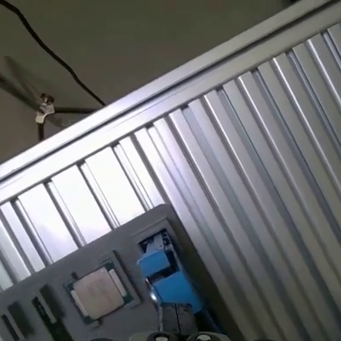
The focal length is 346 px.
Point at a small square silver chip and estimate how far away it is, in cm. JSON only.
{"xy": [99, 292], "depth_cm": 33.4}
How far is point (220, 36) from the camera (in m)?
1.11
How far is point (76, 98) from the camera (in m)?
1.11
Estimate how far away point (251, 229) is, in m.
0.35
